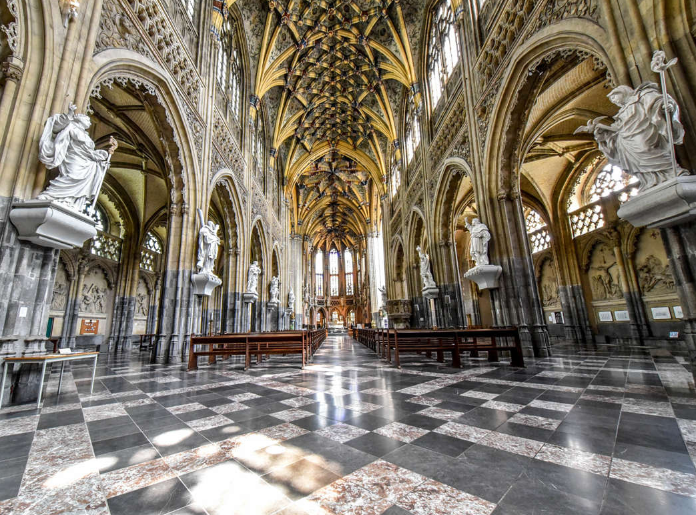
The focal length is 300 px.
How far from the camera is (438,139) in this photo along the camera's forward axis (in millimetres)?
11453

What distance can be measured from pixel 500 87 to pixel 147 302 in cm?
1884

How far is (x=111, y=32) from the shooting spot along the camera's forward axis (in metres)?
5.91

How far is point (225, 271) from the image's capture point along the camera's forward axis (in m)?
12.6

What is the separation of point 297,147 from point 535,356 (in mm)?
20881

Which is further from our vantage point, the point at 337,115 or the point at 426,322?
the point at 337,115

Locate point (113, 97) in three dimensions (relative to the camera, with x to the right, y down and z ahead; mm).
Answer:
(-6765, -4609, 9127)

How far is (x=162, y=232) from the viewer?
18.2 metres

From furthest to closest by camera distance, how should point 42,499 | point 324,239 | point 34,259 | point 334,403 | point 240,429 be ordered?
point 324,239 > point 34,259 > point 334,403 > point 240,429 > point 42,499

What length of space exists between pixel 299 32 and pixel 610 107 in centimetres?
1338

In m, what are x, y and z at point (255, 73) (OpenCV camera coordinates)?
(-4.32, -8.65, 14.54)

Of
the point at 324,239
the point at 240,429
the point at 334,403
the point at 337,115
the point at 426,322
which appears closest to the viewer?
the point at 240,429

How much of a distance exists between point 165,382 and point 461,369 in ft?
16.2

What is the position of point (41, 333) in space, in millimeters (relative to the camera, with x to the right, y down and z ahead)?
(-3940, 990, 4030)

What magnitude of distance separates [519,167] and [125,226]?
57.5ft

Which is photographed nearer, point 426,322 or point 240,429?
point 240,429

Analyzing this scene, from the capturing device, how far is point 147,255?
56.2 feet

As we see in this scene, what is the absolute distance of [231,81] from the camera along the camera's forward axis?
12.7 meters

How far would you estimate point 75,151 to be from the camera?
4281mm

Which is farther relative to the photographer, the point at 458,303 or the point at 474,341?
the point at 458,303

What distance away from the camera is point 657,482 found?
1372 millimetres

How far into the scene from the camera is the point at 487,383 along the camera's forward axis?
3938mm

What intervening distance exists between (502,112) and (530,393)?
267 inches
